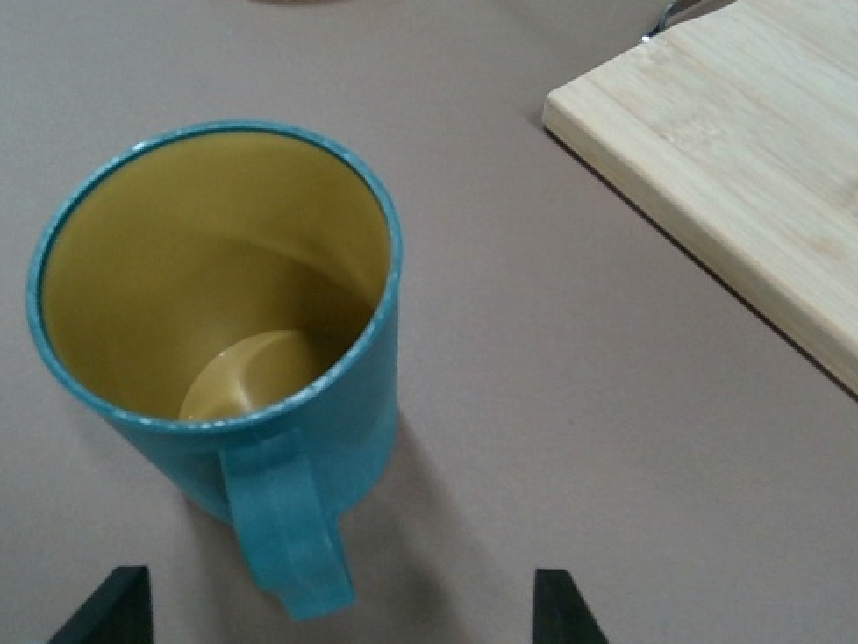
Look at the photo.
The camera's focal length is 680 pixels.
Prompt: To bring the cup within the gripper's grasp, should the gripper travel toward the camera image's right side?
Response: No.

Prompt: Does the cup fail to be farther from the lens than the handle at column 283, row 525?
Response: No.

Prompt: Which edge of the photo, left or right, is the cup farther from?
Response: Right.

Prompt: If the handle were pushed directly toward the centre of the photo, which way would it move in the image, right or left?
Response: Right.

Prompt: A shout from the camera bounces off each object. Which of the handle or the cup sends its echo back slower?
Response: The cup.

